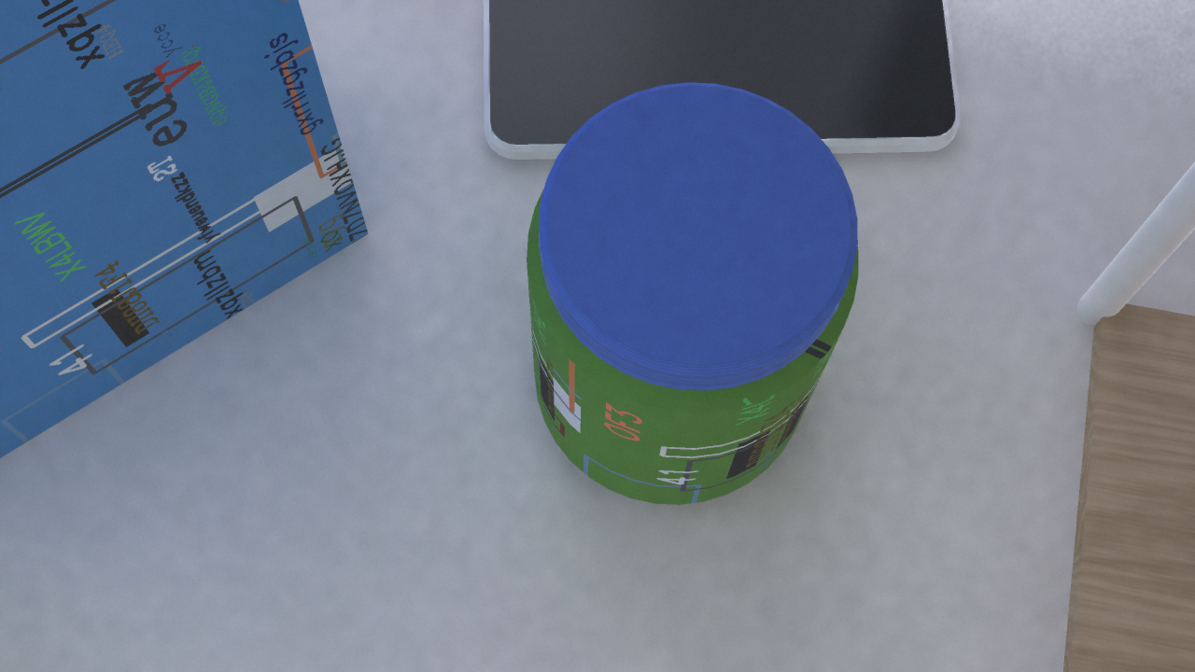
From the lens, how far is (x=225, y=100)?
0.383 metres

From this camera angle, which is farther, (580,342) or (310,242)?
(310,242)

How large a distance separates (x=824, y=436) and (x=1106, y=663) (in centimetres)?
10.1

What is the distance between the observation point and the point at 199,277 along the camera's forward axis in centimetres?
45.0

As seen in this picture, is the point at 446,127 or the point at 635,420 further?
the point at 446,127

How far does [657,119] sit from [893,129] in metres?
0.145

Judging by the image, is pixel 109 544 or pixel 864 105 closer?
pixel 109 544

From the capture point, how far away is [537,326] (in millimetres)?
398

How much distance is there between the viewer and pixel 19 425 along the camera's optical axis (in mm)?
457

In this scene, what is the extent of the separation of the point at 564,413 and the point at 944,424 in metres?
0.123

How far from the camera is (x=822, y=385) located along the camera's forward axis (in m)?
0.480

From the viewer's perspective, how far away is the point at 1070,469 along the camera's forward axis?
1.550 ft

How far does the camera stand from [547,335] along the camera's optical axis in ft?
1.268

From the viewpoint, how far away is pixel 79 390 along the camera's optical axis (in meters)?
0.463

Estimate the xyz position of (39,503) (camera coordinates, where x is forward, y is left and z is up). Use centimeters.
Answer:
(46.4, 16.3, -4.9)

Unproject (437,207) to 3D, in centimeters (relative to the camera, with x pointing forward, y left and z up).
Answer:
(49.8, 5.0, 4.0)

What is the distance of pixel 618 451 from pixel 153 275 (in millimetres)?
135
